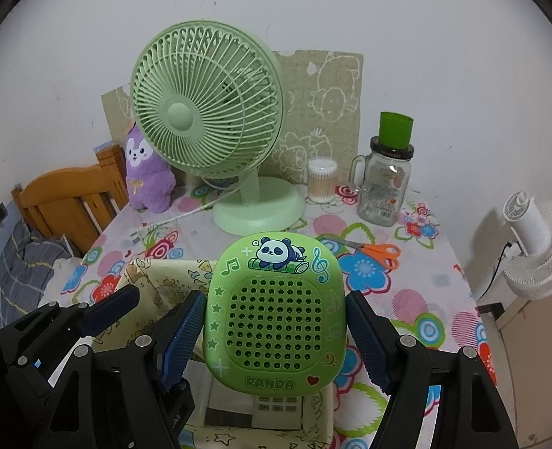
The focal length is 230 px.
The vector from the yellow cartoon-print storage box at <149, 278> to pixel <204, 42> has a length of 256 mm.
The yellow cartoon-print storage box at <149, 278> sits 221 mm from the camera.
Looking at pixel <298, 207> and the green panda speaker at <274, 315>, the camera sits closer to the green panda speaker at <274, 315>.
